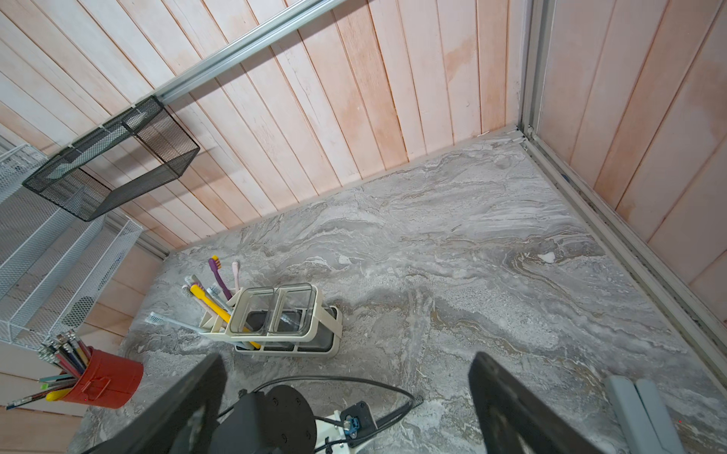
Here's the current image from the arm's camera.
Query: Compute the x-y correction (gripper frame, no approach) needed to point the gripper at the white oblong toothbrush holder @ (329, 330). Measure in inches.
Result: Left: 1.4 inches and down: 10.3 inches.
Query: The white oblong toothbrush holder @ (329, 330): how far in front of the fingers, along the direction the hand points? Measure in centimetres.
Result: 25.2 centimetres.
